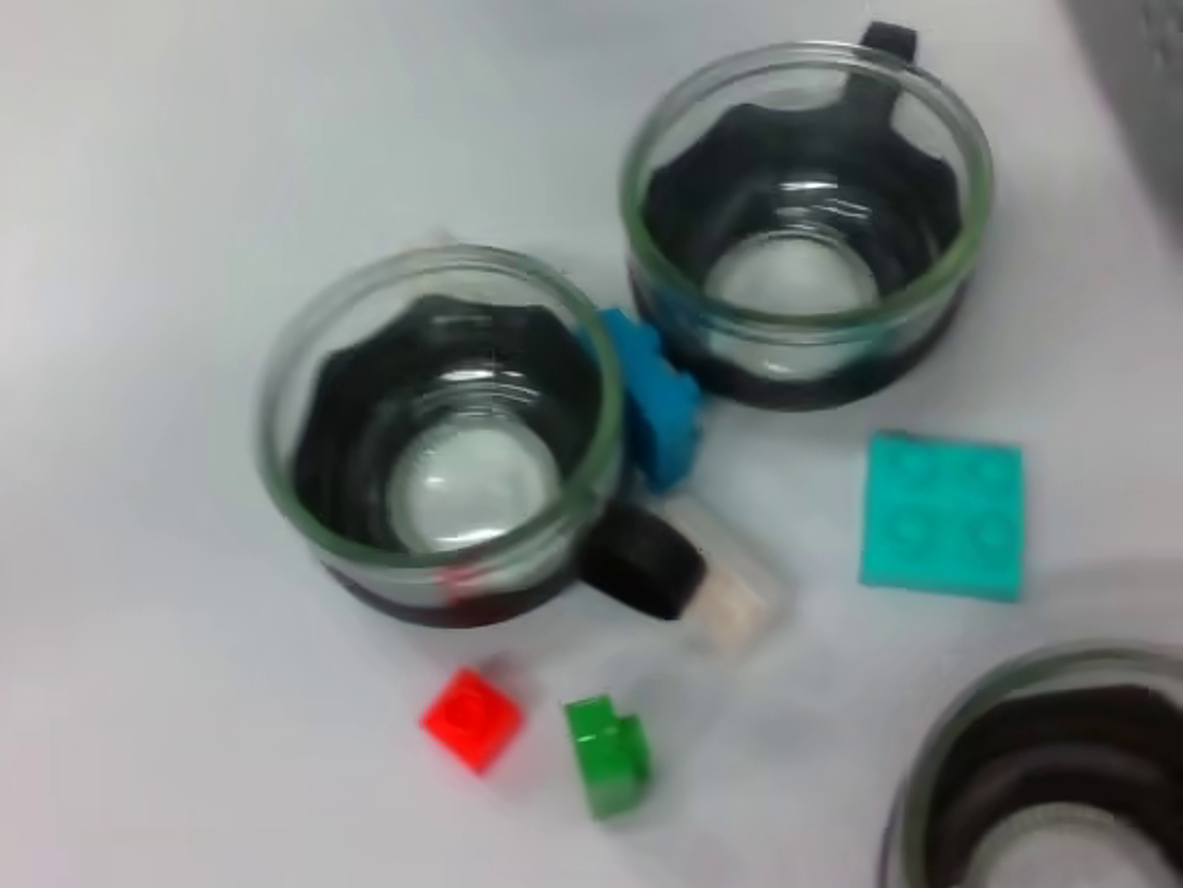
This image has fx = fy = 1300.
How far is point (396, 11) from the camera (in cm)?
38.3
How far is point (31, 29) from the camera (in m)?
0.405
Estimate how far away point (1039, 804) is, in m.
0.254
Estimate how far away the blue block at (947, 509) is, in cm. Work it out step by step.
True size: about 3.3 cm
Opposite edges: (939, 592), (954, 441)
Size in the image = sqrt((954 - 939)^2 + (592 - 441)^2) = 152 px
Depth = focal length * true size / size in the image = 1300 * 3.3 / 152 = 28.2 cm
